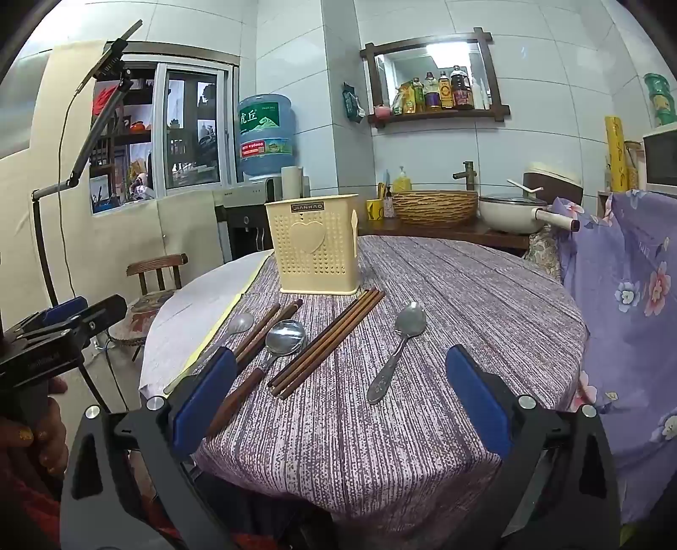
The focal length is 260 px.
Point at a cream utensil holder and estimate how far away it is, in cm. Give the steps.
Position in the image: (313, 233)
Endpoints: (274, 245), (357, 244)
Span in the image = sqrt((357 - 274)^2 + (245 - 244)^2) = 83 px
Real span ≈ 13.4 cm
Distance from the camera = focal length * real span / span in the image = 260 * 13.4 / 83 = 42.0 cm
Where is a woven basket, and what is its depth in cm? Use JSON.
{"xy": [414, 207], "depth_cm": 94.7}
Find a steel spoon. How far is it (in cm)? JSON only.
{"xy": [410, 323], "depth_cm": 28.7}
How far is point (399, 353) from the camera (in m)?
0.254
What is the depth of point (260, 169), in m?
1.055
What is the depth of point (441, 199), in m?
0.880
